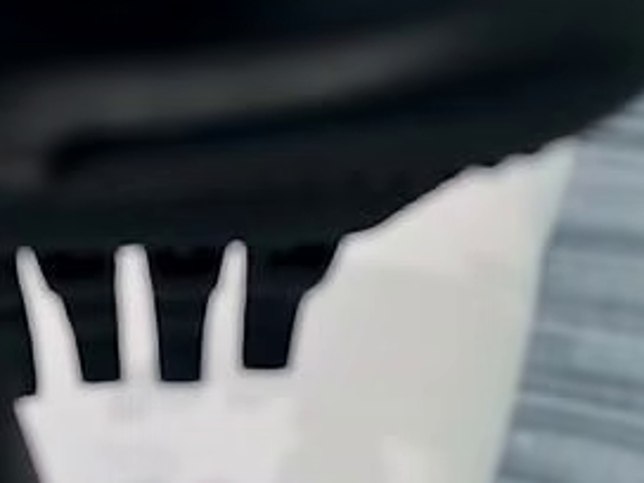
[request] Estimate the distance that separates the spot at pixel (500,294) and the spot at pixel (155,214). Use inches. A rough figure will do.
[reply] Straight line: 13 in.
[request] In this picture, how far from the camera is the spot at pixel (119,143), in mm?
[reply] The camera is 55 mm from the spot at pixel (119,143).
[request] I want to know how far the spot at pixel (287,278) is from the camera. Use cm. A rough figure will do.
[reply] The depth is 13 cm.
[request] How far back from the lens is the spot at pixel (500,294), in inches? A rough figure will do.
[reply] Close to 14 in.
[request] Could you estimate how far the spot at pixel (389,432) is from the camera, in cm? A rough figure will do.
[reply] It's about 29 cm away.
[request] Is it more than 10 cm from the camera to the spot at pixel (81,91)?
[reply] No
